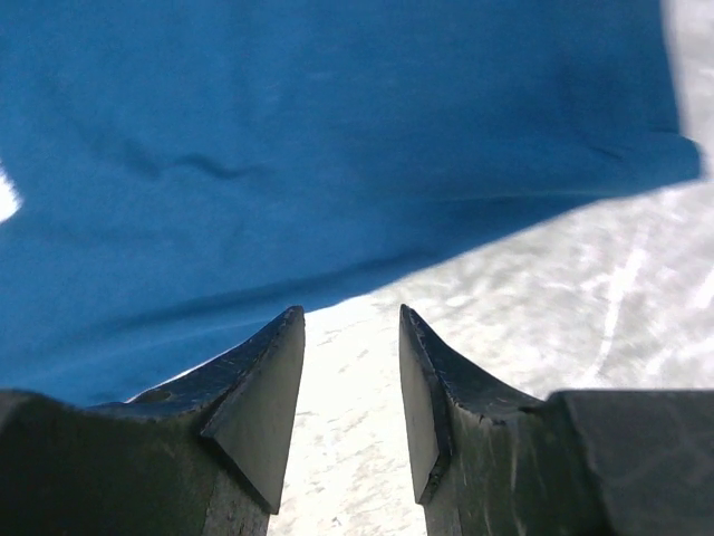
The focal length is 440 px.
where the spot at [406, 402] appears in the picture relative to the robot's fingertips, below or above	below
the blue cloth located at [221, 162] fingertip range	9 cm
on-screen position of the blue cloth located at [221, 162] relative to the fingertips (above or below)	above
